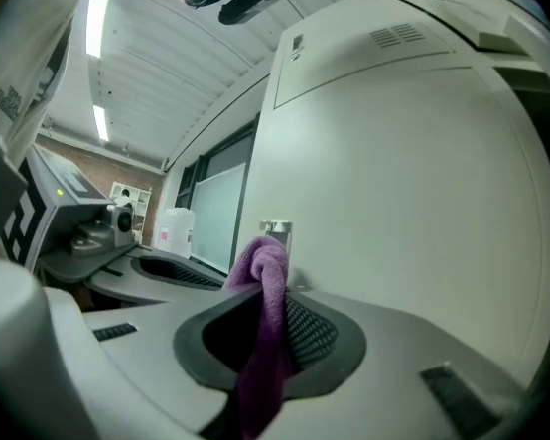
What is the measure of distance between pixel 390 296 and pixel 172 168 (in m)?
4.25

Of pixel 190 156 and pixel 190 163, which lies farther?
pixel 190 163

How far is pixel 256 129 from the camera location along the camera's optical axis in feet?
4.78

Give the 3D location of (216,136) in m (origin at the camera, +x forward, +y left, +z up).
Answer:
(2.032, 0.899, 1.282)

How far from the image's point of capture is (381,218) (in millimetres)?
94

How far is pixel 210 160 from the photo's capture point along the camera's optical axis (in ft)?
8.28

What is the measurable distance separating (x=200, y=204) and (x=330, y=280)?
2470mm

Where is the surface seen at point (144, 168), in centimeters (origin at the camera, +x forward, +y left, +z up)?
(306.8, 344.9, 131.5)

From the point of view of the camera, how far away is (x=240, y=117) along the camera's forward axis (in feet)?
5.28

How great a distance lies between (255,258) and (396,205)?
0.356 ft

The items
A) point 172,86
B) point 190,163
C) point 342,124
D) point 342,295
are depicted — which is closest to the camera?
point 342,295

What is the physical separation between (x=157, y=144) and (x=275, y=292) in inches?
159.75

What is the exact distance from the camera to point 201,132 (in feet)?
6.41

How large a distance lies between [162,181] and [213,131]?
8.941 ft

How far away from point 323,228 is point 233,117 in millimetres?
2053

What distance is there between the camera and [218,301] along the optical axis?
0.07 m

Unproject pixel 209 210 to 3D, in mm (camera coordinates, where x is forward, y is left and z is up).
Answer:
(1951, 889, 130)

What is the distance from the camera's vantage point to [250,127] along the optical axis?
1710mm

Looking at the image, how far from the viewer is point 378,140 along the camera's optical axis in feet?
0.33

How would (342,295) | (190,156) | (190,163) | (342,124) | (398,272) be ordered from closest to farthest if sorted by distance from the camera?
(398,272) → (342,295) → (342,124) → (190,156) → (190,163)

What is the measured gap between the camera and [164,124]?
201.8cm

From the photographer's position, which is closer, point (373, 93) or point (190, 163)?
point (373, 93)

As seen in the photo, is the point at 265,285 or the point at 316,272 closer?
the point at 265,285
